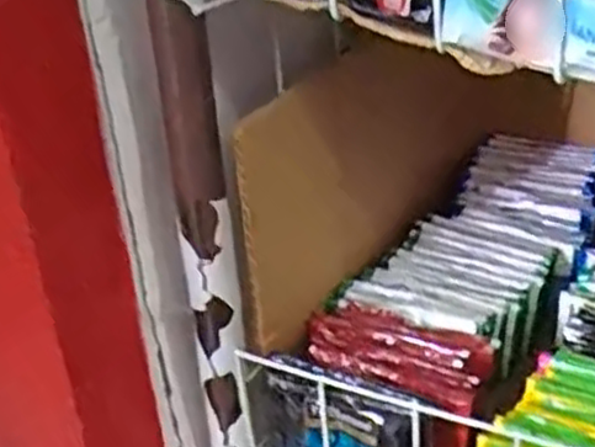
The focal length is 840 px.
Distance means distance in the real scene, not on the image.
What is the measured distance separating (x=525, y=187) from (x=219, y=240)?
0.979 feet

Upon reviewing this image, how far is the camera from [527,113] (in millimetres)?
664

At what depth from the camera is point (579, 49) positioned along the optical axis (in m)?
0.315

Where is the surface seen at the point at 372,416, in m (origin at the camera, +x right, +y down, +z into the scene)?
(0.038, 0.098, 0.427)

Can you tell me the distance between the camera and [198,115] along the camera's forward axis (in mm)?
403

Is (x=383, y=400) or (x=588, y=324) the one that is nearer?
(x=383, y=400)

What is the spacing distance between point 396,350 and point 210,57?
190mm

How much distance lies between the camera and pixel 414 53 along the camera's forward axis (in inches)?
23.13

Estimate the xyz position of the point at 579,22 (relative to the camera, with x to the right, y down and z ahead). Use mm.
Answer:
(106, -75, 310)

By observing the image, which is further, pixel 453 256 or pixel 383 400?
pixel 453 256

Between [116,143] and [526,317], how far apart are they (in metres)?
0.273

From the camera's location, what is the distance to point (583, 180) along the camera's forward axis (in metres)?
0.633

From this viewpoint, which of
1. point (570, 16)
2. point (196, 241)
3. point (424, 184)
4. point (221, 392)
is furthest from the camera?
point (424, 184)

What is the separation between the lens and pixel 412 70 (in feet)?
1.949

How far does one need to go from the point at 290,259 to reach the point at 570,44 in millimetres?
314

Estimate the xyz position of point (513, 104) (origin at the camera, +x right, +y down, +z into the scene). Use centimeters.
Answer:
(16.9, -9.4, 65.3)

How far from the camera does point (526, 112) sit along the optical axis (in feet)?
2.171

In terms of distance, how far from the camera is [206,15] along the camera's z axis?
0.374 metres

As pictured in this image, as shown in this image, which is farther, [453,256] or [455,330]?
[453,256]

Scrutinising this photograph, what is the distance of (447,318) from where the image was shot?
1.615 feet

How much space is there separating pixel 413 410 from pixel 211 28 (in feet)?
0.675

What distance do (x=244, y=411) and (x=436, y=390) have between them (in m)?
0.109

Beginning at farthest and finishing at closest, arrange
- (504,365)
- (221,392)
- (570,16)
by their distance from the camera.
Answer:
1. (504,365)
2. (221,392)
3. (570,16)
